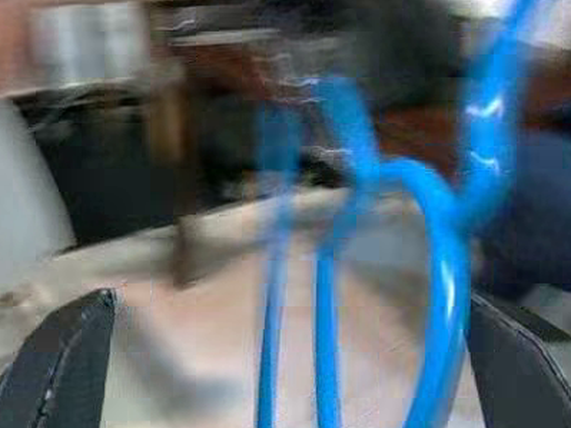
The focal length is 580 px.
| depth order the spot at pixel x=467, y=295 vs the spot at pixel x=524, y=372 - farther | spot at pixel x=467, y=295 |
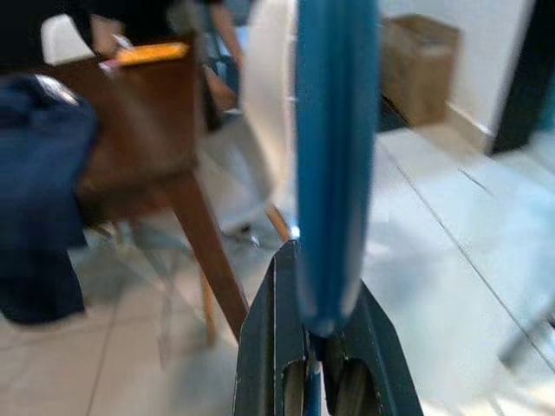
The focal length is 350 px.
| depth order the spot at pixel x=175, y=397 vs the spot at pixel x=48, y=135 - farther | spot at pixel x=175, y=397 |
